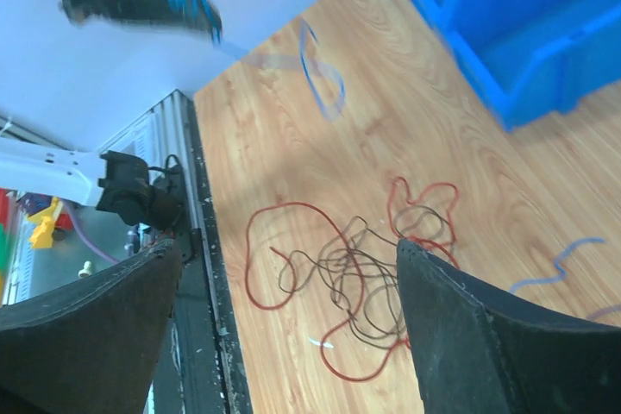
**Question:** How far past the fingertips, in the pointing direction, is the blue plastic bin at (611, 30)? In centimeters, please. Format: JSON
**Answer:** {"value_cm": 22.4}

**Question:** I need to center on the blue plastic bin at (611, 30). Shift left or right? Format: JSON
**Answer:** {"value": "right"}

